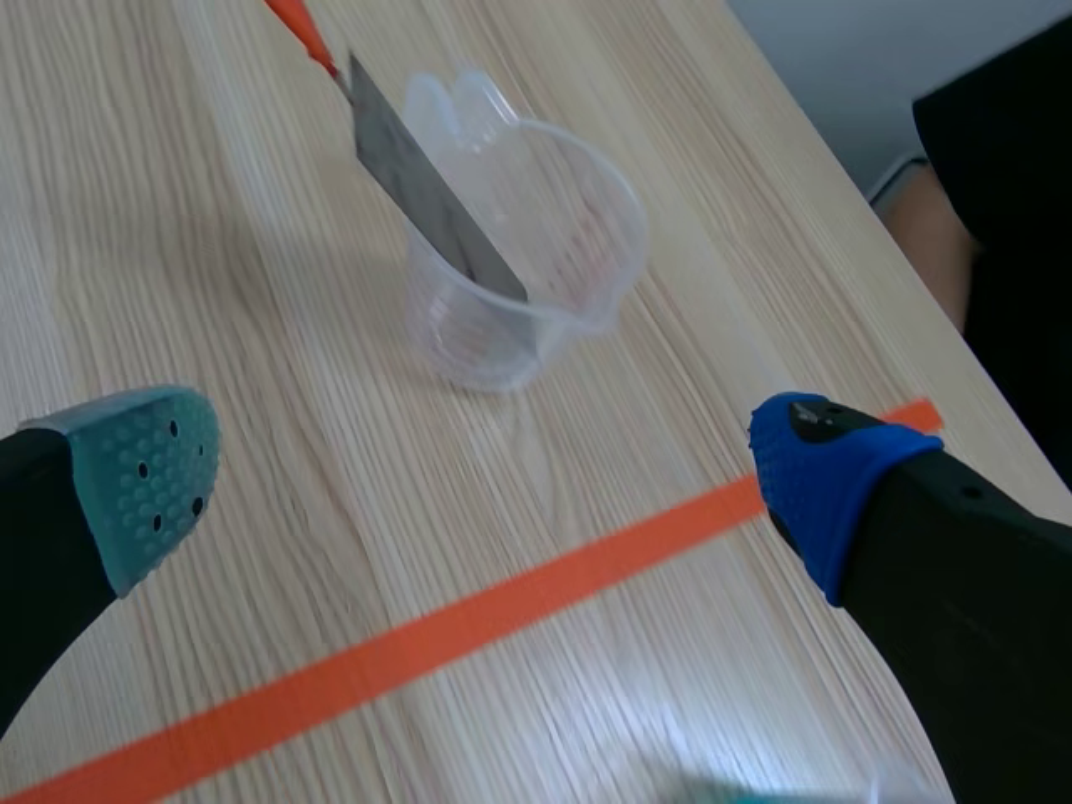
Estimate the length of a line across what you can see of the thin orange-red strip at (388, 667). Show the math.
Physical size ≈ 1.9 cm
Endpoints: (376, 637), (397, 687)
Size in the image = √((397 − 376)² + (687 − 637)²) = 54 px
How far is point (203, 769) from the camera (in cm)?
21.0
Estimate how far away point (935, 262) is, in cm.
54.9
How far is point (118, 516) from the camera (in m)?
0.087
